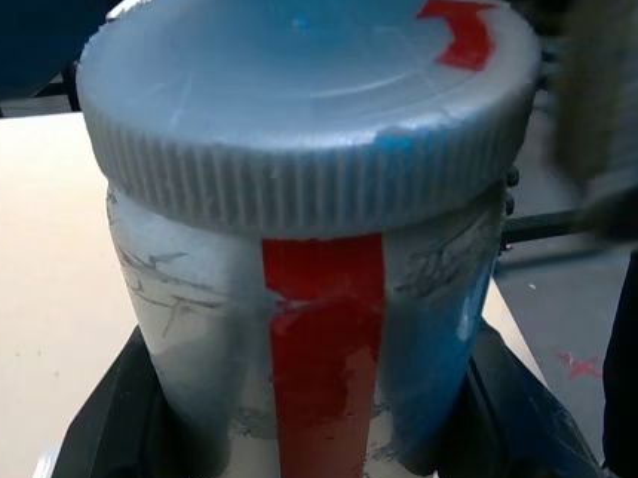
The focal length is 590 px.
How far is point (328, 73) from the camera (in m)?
0.07
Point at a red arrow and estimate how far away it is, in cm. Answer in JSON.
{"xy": [468, 52], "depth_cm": 7.0}
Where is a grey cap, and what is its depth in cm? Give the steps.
Position in the image: (297, 100)
Edges: (82, 100), (531, 100)
Size in pixels = 531 - 82 = 449 px
Actual size ≈ 5.3 cm
Depth = focal length · actual size / size in pixels = 590 · 5.3 / 449 = 7.0 cm
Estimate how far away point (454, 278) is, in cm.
7.8
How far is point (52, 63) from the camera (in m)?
0.10
